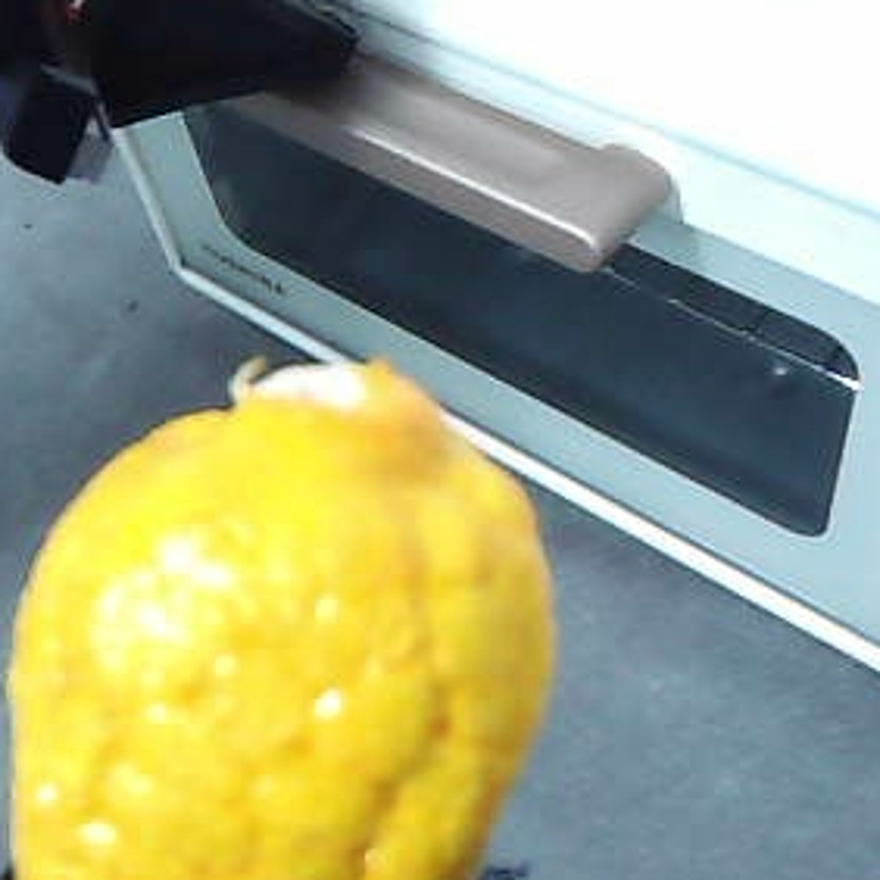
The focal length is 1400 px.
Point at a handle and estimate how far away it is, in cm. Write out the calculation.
Position in the image: (560, 195)
Edges: (429, 200), (474, 101)
Size in the image = sqrt((474 - 429)^2 + (200 - 101)^2) = 109 px
Physical size: about 2.5 cm
Depth = focal length * physical size / size in the image = 1400 * 2.5 / 109 = 32.1 cm
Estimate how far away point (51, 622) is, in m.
0.095
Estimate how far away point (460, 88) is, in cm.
32.1
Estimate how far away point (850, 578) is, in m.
0.375
